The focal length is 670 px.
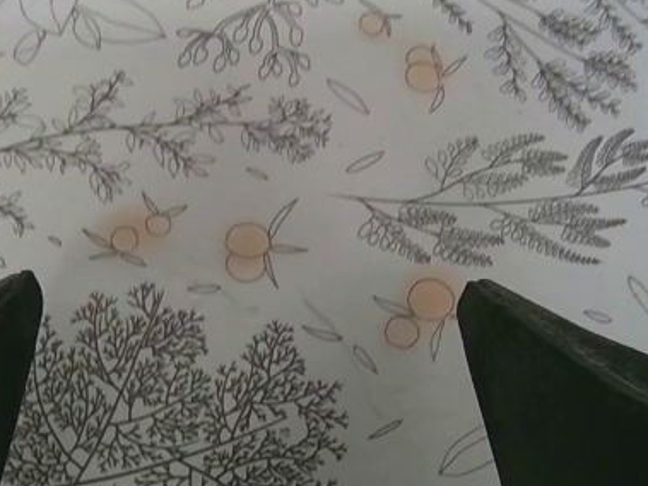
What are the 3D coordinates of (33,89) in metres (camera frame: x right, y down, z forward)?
(-0.075, -0.040, 0.166)

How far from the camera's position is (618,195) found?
0.186 m

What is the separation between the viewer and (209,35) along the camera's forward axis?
176mm

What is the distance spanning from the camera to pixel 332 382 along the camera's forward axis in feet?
0.538

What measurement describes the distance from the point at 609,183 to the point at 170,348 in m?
0.123

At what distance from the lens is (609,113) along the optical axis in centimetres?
19.0

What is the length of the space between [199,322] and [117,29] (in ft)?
0.265

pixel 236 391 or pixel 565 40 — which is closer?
pixel 236 391

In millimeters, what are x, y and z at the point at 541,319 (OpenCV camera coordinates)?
(37, 13, 122)

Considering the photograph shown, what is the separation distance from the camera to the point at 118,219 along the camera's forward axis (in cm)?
16.3

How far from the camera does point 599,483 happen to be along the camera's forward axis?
0.315 feet

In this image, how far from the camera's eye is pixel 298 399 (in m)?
0.162

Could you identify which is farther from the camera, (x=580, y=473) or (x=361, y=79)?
(x=361, y=79)

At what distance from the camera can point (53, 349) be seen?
0.155m

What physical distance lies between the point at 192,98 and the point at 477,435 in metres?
0.110

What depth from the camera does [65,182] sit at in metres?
0.163

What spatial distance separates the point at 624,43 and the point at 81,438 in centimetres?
17.9

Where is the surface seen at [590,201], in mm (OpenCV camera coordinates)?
(70, -11, 184)

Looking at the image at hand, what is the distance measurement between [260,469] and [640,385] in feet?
0.302

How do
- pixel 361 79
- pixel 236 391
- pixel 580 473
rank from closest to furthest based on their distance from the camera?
pixel 580 473, pixel 236 391, pixel 361 79

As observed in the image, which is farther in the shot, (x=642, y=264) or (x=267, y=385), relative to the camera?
(x=642, y=264)

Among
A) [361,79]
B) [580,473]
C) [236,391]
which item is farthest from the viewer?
[361,79]

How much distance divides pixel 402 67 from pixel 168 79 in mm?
63
